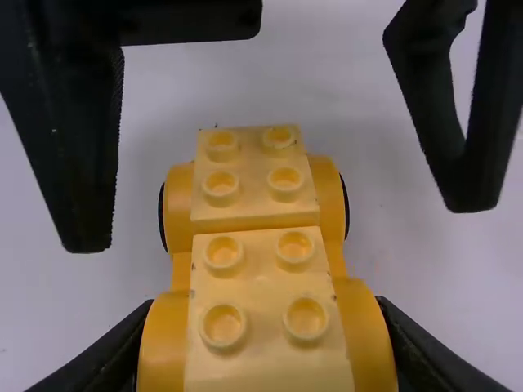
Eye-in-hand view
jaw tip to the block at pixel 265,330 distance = 33 mm
